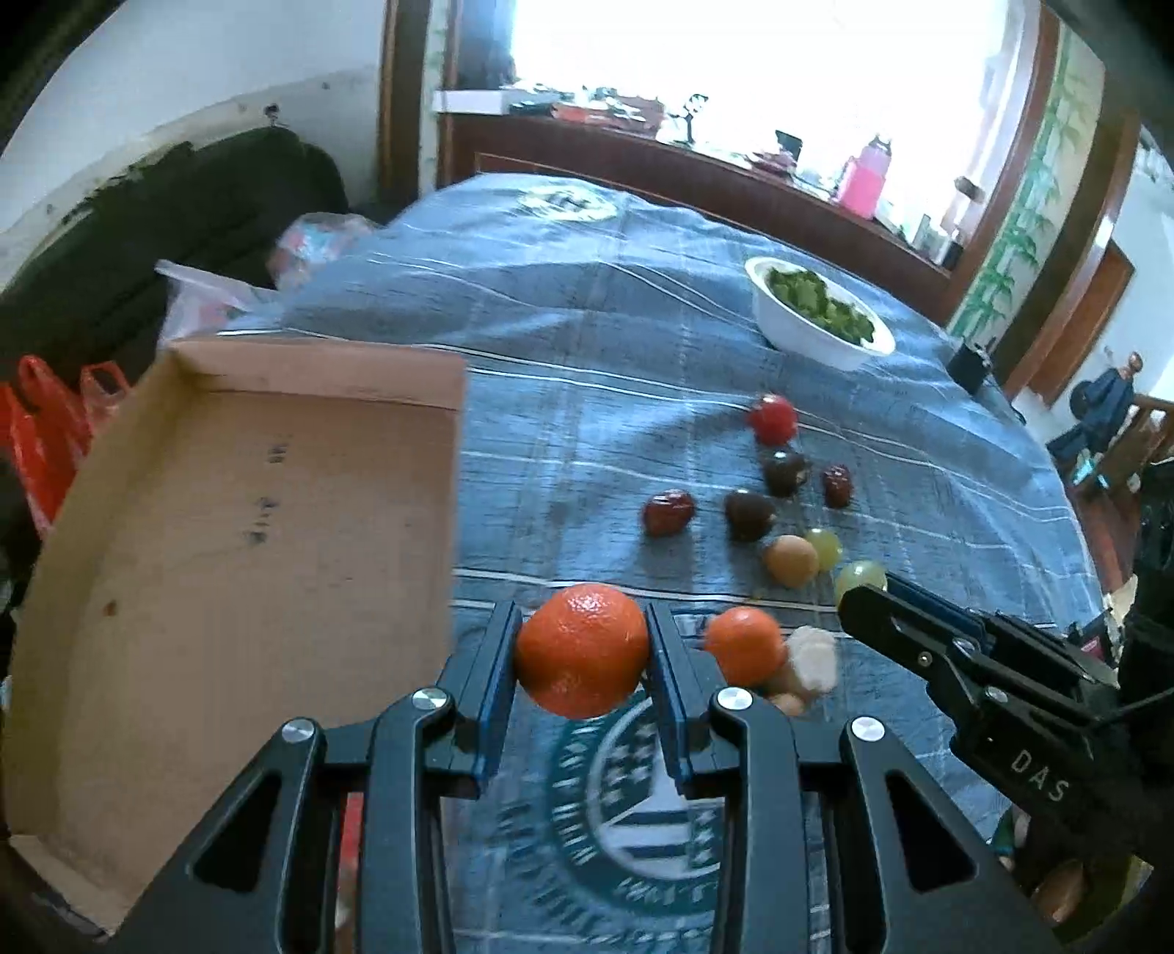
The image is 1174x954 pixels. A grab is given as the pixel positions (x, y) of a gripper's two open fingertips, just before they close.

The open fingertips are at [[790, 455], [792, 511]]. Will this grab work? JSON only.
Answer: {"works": true}

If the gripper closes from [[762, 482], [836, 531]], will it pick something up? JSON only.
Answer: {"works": false, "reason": "slips"}

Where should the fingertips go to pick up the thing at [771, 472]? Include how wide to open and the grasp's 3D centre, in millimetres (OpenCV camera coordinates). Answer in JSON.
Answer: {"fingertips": [[745, 452], [817, 503]], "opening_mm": 55, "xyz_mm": [121, -12, 255]}

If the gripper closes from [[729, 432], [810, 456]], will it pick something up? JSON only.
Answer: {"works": false, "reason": "slips"}

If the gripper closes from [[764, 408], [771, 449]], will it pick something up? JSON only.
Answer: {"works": true}

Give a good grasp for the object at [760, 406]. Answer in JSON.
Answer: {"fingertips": [[728, 414], [806, 438]]}

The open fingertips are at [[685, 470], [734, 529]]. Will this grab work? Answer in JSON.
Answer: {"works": false, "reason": "misses"}

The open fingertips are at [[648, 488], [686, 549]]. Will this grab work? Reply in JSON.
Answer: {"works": true}

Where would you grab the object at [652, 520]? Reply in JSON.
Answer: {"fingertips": [[646, 489], [686, 549]]}

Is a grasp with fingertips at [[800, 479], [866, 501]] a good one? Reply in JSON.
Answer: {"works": false, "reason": "blocked"}

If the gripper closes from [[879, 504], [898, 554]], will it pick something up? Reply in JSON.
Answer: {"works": false, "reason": "misses"}

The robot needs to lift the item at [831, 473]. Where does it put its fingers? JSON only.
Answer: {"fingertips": [[812, 487], [854, 492]]}

